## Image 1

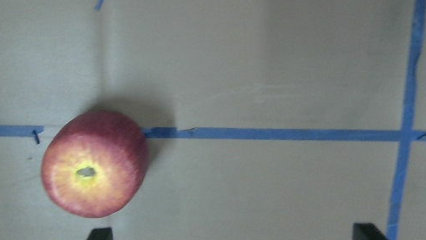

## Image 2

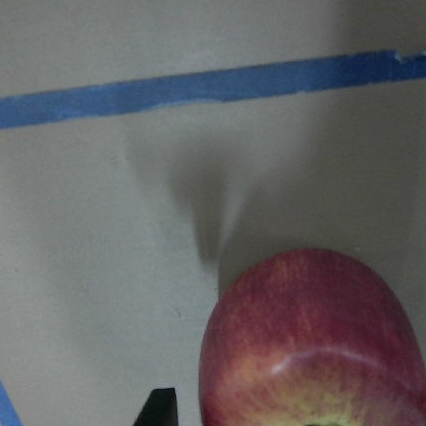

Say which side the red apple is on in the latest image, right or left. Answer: right
